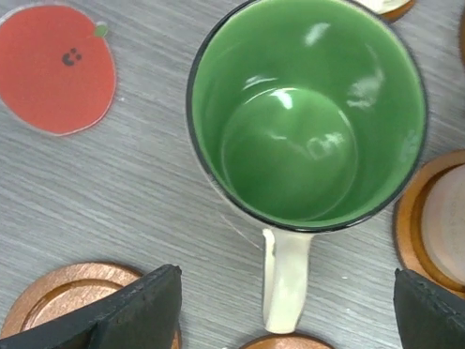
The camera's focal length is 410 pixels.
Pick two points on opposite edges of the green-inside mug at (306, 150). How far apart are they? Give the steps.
Physical size ≈ 9.6 cm
Edge pixels: (214, 188), (426, 103)
Apparent size = √((426 - 214)² + (188 - 103)²) = 228 px
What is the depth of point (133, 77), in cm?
27.1
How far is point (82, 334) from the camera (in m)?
0.083
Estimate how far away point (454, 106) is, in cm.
29.3
